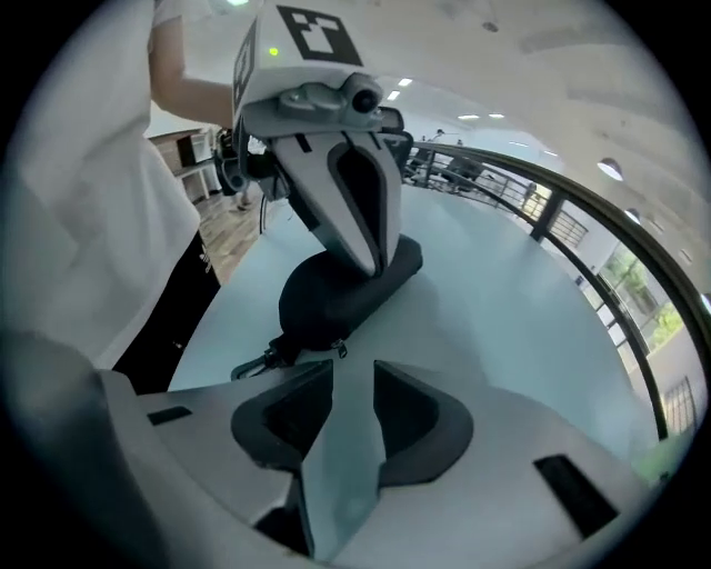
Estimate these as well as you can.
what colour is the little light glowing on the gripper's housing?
bright green

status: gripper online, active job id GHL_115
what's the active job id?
GHL_115

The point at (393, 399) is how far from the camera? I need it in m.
around 0.076 m

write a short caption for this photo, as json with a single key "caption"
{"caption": "a gripper reaching down to a zippered pouch on a table beside a railing"}

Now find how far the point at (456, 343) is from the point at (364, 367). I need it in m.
around 0.095 m

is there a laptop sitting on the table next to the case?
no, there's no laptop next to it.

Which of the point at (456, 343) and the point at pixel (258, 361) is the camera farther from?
the point at (456, 343)

